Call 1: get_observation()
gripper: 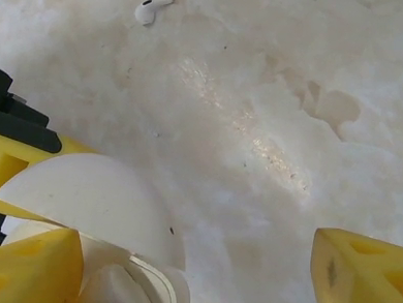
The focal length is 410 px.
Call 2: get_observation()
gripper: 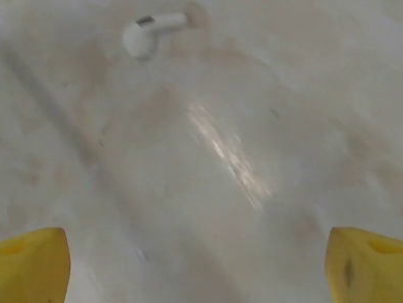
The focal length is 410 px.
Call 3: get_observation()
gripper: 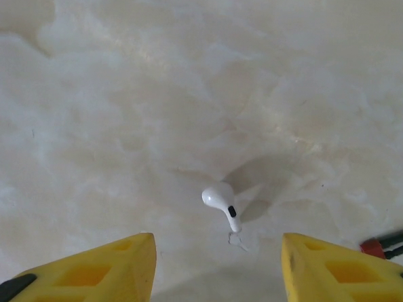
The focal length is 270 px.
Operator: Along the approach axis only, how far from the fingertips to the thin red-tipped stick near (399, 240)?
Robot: Still 4.7 cm.
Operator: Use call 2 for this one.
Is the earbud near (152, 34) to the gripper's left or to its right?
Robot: Left, as far as I can tell.
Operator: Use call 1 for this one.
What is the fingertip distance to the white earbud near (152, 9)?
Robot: 25.8 cm in a straight line.
